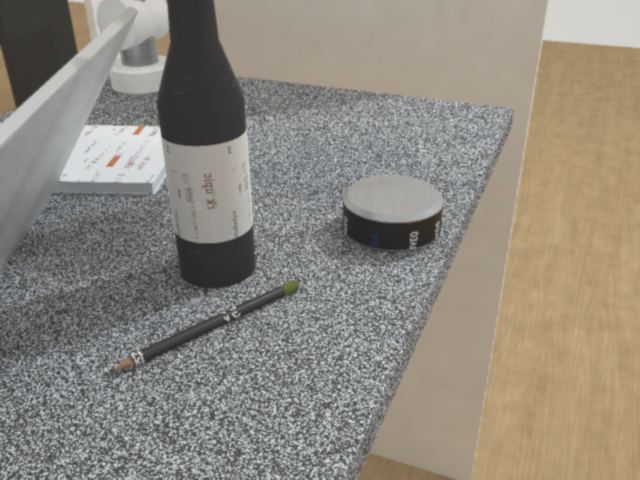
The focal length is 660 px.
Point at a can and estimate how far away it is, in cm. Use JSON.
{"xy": [392, 213], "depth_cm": 52.3}
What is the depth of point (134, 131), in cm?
74.5
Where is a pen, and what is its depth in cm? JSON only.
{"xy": [206, 326], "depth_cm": 44.5}
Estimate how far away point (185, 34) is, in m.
0.415
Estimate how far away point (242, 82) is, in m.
0.944
